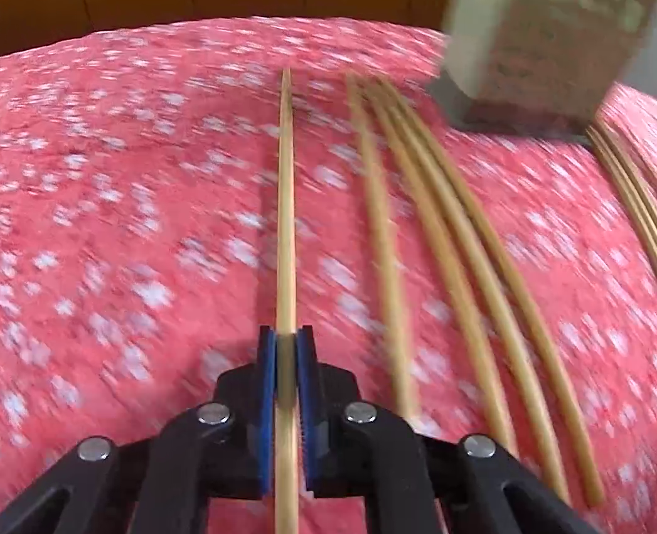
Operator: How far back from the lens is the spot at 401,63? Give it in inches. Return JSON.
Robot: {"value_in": 9.9}
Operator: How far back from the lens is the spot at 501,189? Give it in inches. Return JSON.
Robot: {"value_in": 7.4}
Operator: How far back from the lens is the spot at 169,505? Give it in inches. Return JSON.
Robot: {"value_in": 1.9}
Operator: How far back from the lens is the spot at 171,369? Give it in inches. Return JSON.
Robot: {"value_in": 4.7}
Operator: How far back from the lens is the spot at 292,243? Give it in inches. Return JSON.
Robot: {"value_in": 5.8}
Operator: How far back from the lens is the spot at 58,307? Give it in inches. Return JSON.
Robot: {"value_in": 4.8}
